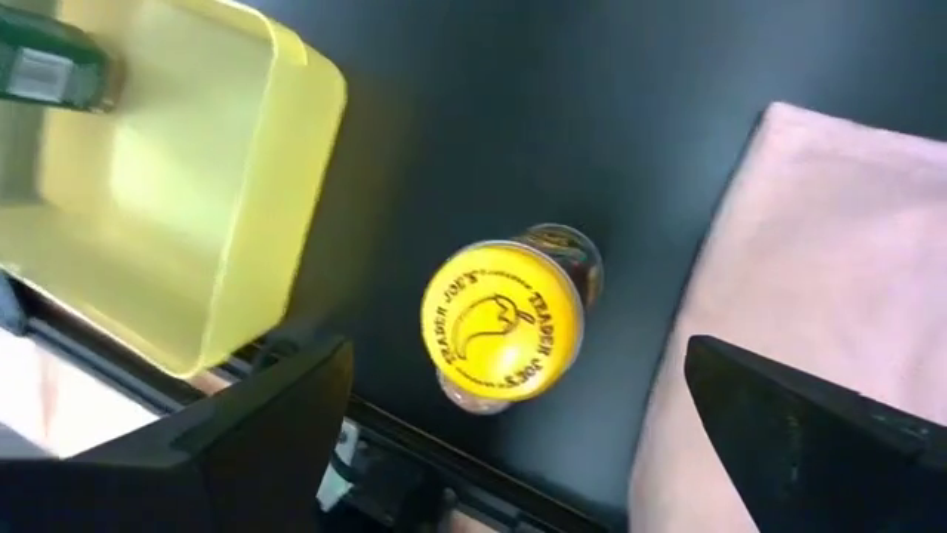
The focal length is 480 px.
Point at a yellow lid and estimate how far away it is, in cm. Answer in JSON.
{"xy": [500, 305], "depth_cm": 13.8}
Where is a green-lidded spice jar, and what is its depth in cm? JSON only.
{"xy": [61, 71], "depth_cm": 29.0}
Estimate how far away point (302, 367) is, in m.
0.086
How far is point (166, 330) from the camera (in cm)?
29.1
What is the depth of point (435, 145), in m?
0.256
